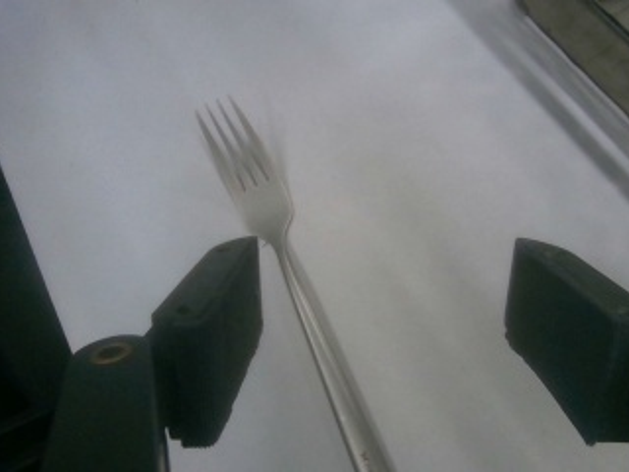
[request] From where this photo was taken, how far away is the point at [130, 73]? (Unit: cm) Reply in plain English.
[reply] The camera is 23.2 cm from the point at [130, 73].
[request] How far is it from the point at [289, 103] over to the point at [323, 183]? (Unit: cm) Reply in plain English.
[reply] It's about 4.6 cm.
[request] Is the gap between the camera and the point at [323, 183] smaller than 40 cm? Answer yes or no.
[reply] yes
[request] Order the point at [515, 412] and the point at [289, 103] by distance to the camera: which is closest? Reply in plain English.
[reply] Looks like the point at [515, 412].
